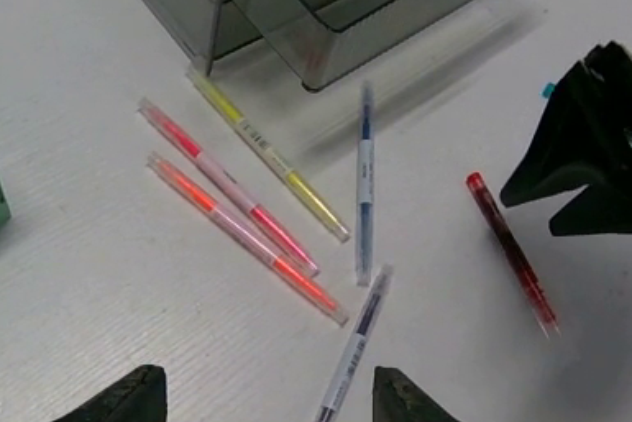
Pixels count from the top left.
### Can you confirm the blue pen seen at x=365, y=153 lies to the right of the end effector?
yes

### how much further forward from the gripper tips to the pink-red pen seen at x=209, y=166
That'd be 23.6 centimetres.

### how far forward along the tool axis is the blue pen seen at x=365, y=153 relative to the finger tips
26.8 centimetres in the pointing direction.

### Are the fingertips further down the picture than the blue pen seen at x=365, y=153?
Yes.

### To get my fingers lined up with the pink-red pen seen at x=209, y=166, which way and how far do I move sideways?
About 4.6 centimetres left, I think.

